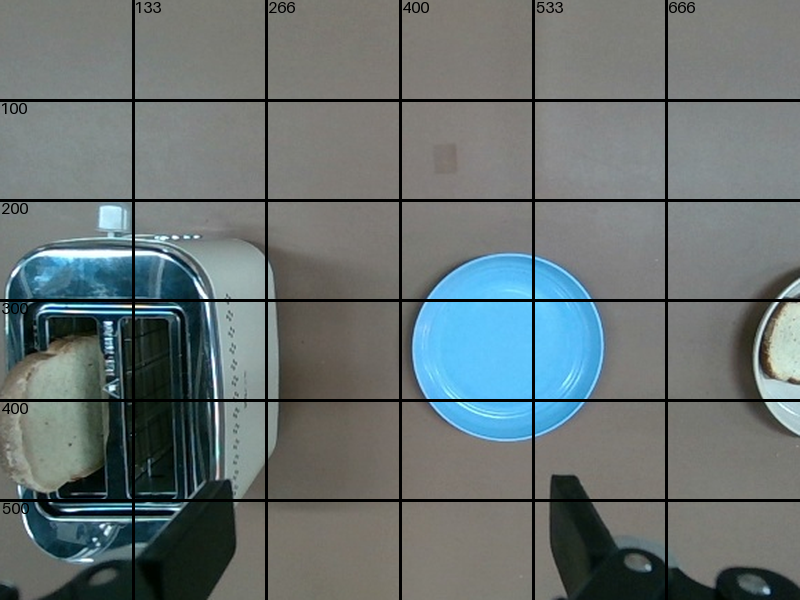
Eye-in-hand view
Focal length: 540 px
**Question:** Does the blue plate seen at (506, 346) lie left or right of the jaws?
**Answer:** right

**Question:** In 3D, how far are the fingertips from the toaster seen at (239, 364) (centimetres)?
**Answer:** 30.7

